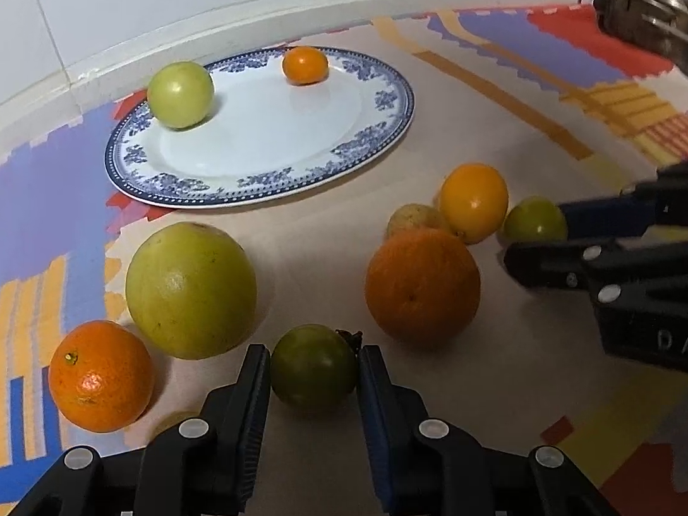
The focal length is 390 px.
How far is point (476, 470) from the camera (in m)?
0.060
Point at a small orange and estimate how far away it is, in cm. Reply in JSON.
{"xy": [306, 64], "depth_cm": 27.2}
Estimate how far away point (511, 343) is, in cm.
13.3
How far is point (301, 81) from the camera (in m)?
0.280
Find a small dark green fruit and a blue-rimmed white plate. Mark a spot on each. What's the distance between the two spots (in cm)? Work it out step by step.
Small dark green fruit: at (312, 376), depth ≈ 10.6 cm
Blue-rimmed white plate: at (314, 178), depth ≈ 18.8 cm
Difference across the image ≈ 7.3 cm
Depth difference = 18.8 - 10.6 = 8.2 cm
Straight-line distance = √(difference across the image² + depth difference²) = √(7.3² + 8.2²) = 11.0 cm
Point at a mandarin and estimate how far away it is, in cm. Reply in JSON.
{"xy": [100, 376], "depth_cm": 11.1}
